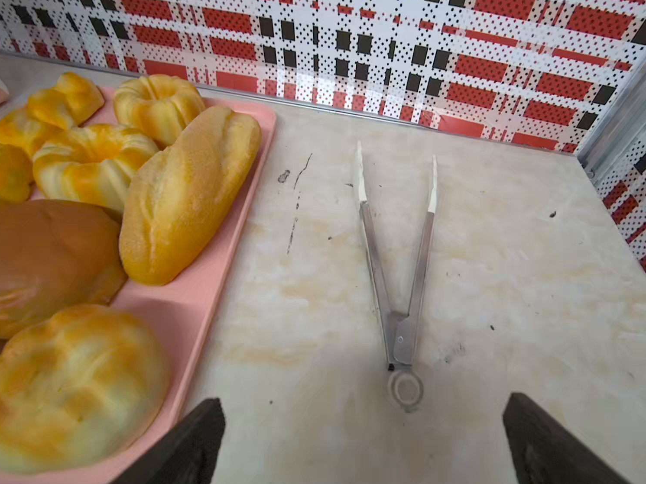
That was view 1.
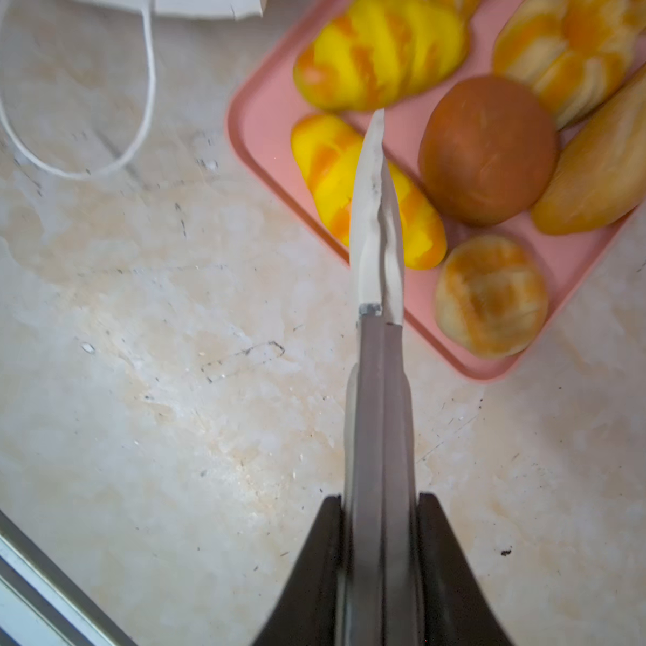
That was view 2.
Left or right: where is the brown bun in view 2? Right.
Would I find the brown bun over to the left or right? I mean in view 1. Left.
